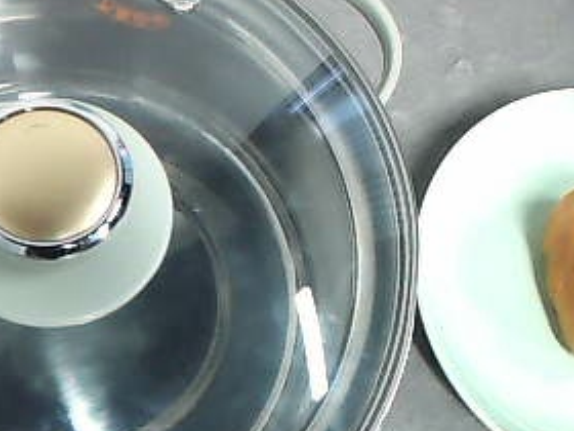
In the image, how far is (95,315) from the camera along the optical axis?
26.7cm

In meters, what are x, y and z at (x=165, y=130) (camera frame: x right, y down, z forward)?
(-0.055, -0.038, 0.418)

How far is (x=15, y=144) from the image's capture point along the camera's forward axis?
251 millimetres

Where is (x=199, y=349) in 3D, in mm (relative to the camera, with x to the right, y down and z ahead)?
(-39, 60, 411)

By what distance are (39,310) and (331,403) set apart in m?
0.109

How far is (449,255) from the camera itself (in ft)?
1.575

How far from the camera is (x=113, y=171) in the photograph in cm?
25.3

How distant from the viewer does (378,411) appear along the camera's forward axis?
306 mm

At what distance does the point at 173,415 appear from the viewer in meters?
0.397

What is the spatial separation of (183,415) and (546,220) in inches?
8.84

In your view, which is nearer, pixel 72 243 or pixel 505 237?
pixel 72 243

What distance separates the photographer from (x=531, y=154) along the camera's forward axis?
50.4cm

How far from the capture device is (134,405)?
0.397 metres

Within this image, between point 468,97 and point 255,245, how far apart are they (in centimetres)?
16.7

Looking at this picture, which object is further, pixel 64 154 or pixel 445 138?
pixel 445 138

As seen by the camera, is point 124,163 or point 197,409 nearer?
point 124,163

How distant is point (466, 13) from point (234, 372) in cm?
25.3

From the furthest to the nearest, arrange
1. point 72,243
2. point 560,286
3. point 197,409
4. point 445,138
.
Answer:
point 445,138
point 560,286
point 197,409
point 72,243

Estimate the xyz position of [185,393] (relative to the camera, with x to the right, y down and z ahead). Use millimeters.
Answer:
(-44, 78, 402)

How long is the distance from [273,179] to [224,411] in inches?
4.07

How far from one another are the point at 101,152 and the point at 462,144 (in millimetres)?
267

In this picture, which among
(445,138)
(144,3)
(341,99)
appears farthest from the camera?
(445,138)

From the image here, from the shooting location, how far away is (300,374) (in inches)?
15.20
